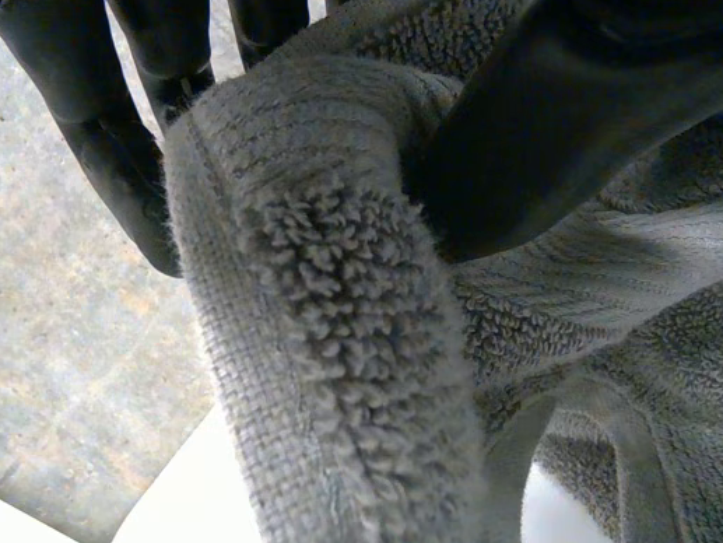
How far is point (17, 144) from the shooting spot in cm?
55.9

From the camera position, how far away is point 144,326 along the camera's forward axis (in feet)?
2.036

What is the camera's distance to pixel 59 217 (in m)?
0.579

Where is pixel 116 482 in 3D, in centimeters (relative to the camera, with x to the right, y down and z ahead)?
(-28.6, 24.6, 62.2)

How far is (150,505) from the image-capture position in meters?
0.591

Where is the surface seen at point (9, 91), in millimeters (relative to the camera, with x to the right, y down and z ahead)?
(-365, -186, 553)

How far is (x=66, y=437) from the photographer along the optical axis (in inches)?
23.54

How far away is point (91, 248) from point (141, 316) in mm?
94

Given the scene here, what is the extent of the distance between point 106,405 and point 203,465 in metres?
0.145

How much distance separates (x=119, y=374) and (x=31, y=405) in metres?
0.096

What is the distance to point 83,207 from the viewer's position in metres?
0.587

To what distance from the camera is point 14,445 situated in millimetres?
579

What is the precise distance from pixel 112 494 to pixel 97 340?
0.603 ft

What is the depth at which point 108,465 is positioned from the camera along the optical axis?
0.617m

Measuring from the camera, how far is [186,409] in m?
0.646

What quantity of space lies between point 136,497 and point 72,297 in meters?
0.248

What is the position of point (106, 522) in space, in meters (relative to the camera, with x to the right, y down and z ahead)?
(-0.297, 0.294, 0.621)

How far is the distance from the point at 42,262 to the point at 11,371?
0.123 metres
